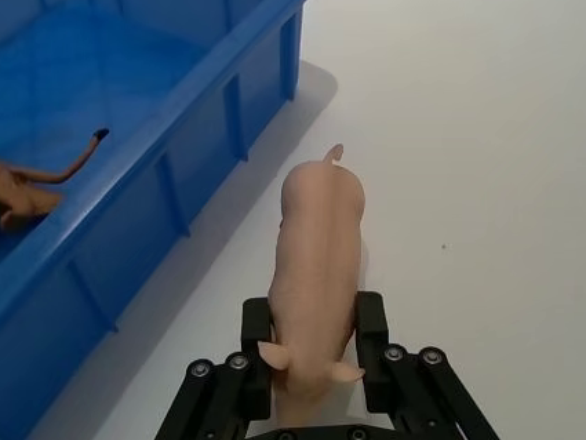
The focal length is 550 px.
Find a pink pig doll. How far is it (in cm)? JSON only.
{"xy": [317, 246], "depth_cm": 17.1}
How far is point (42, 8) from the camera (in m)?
0.313
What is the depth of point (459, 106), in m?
0.286
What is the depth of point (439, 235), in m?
0.235
